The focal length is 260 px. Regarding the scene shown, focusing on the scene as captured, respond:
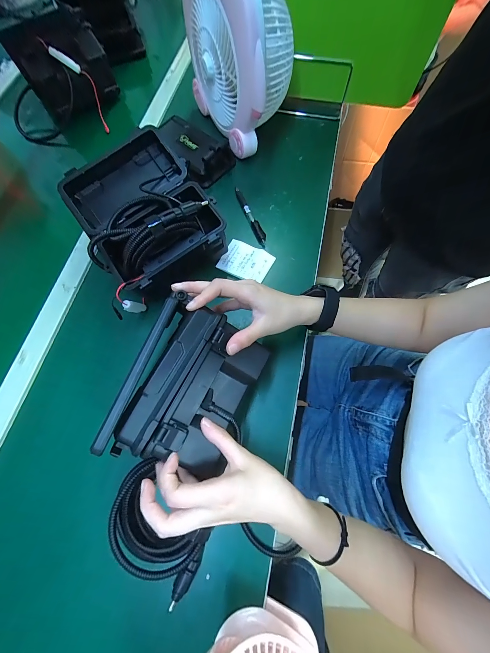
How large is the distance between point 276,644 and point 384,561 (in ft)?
0.441

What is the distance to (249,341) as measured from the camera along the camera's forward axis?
11.89 inches

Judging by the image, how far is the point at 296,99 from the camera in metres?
0.582

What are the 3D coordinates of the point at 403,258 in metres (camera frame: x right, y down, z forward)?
(0.312, -0.133, 0.516)

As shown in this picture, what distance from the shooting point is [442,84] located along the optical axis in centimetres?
35.9

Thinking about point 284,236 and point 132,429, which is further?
point 284,236

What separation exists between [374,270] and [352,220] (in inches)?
8.02

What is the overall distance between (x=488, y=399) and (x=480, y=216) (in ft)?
0.964

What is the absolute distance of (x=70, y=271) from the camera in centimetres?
47.0

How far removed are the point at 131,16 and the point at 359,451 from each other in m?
1.178

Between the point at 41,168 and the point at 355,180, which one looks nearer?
the point at 41,168

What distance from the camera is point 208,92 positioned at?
0.524 metres

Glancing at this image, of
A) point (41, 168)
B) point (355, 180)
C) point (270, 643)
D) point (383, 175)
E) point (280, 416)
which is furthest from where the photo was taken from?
point (355, 180)

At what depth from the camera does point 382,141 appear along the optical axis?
0.944 m

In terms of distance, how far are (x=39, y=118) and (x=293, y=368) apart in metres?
0.928

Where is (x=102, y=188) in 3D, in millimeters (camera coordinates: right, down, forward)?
(-230, -221, 428)

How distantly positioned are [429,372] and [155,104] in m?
0.874

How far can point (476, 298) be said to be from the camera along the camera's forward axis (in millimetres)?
312

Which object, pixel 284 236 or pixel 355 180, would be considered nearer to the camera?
pixel 284 236

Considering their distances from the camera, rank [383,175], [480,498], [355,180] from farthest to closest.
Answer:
[355,180] → [383,175] → [480,498]

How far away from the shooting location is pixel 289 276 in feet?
1.544

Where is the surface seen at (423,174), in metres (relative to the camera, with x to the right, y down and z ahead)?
(0.271, -0.229, 0.396)

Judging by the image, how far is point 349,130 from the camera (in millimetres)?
885
